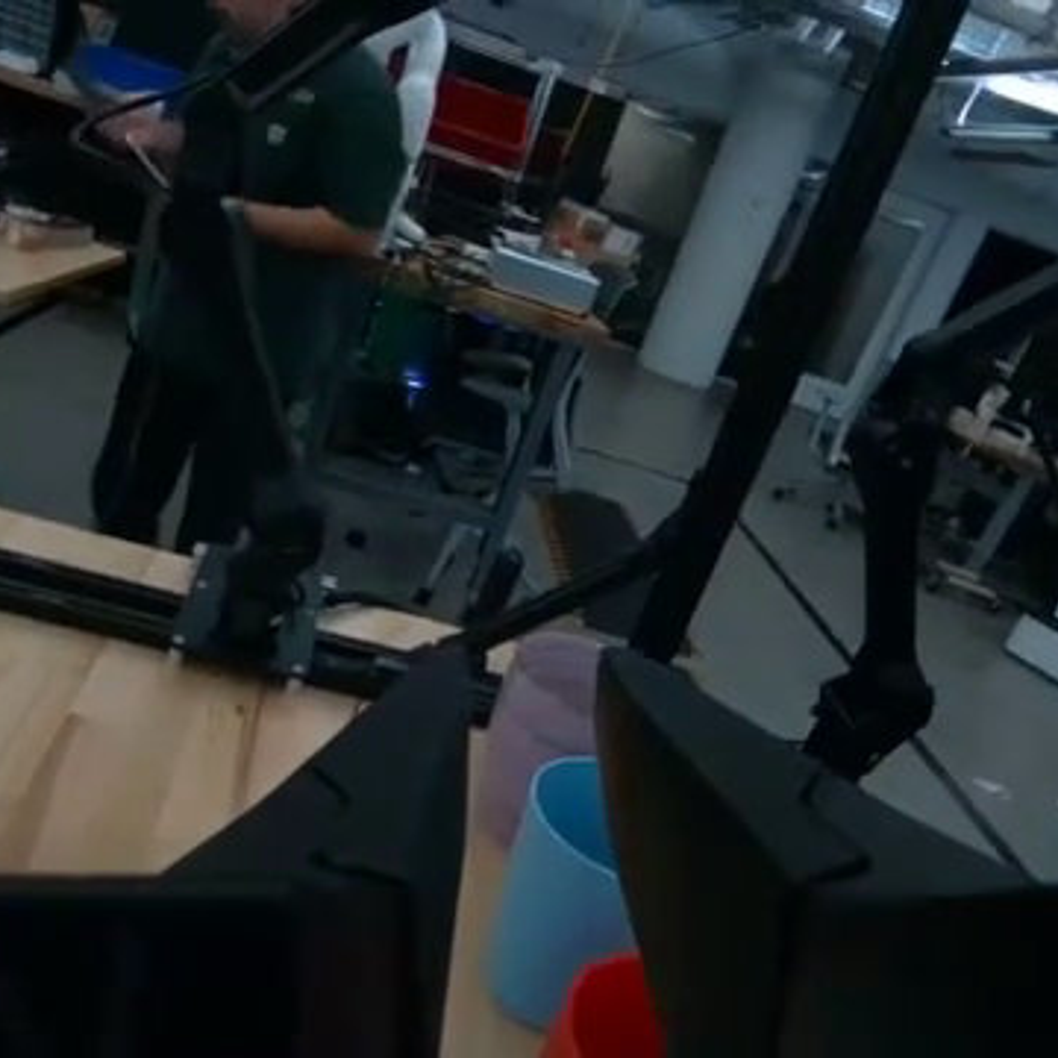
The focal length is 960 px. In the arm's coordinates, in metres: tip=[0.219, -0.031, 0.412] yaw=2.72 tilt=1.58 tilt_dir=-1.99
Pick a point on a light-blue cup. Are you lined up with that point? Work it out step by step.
Light-blue cup: pixel (559, 886)
Spot straight below the gripper: below the picture
Gap right in the picture ≈ 0.093 m
Gap up in the picture ≈ 0.218 m
Picture right, in the arm's axes = (cos(yaw), sin(yaw)) = (cos(2.72), sin(2.72)) = (-0.912, 0.409)
Picture up, in the arm's axes = (-sin(yaw), cos(yaw)) = (-0.409, -0.912)
Move = gap right × picture right + gap up × picture up = 0.093 × (-0.912, 0.409) + 0.218 × (-0.409, -0.912) = (-0.174, -0.161) m
Target = tip + move = (0.219, -0.031) + (-0.174, -0.161) = (0.045, -0.192) m
Length of the move = √((-0.174)² + (-0.161)²) = 0.237 m
Lined up (within 0.02 m)? 0.237 ≥ 0.02, so no
